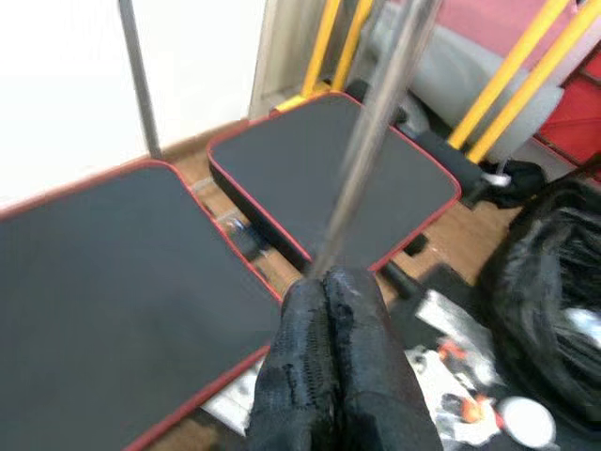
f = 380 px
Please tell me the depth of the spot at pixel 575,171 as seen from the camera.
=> 117.4 centimeters
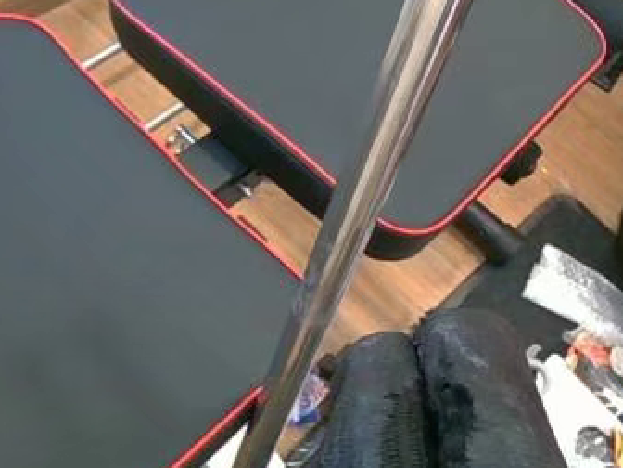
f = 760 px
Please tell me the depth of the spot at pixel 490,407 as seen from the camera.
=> 7.5 centimeters
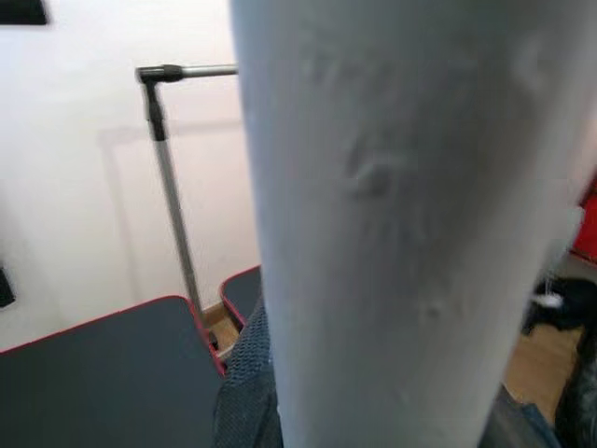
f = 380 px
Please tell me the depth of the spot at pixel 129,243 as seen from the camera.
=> 90.3 centimeters
